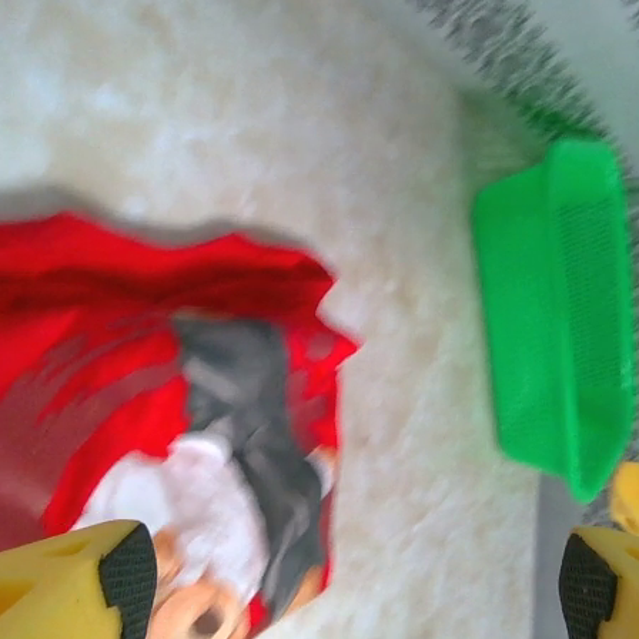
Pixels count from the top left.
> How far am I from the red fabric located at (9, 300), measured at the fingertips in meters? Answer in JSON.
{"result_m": 0.201}
